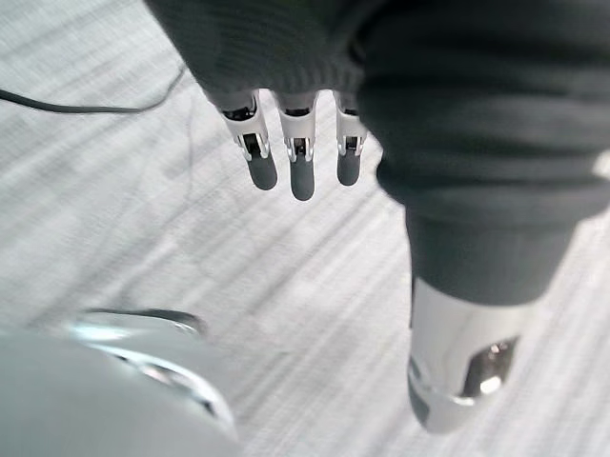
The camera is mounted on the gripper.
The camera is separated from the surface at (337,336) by 56.4 cm.
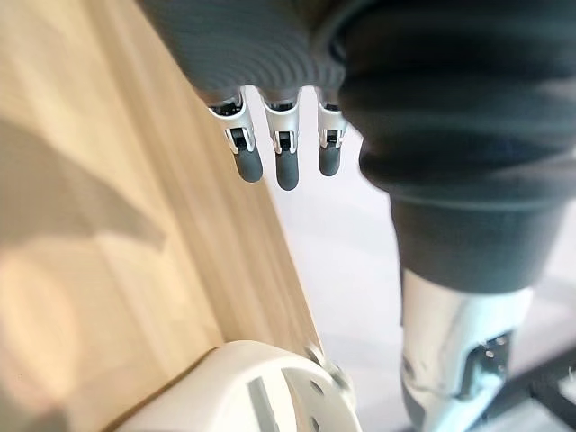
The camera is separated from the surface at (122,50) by 13.8 cm.
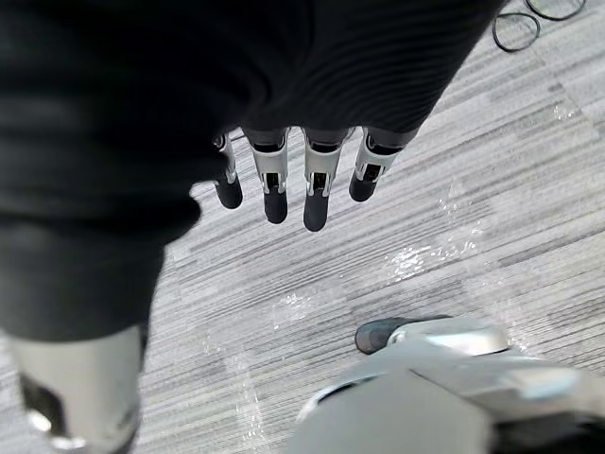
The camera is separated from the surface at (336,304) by 55.6 cm.
